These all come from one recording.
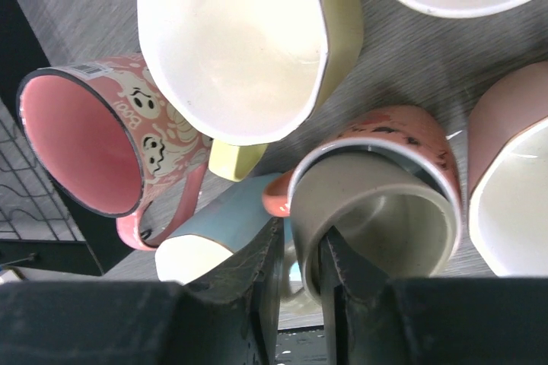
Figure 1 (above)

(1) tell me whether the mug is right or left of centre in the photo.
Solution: Left
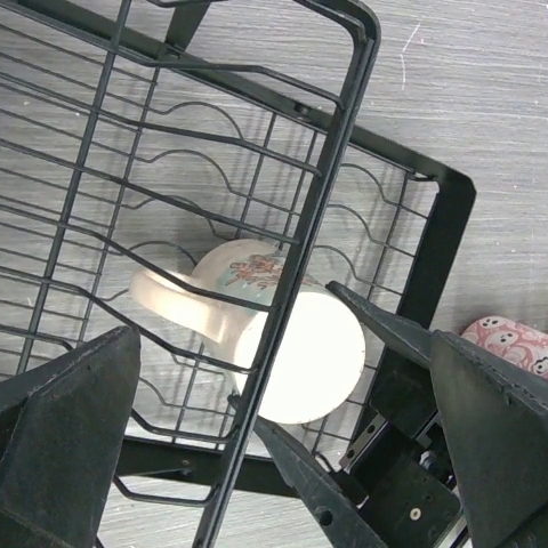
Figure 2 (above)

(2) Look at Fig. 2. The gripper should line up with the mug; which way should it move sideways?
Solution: Right
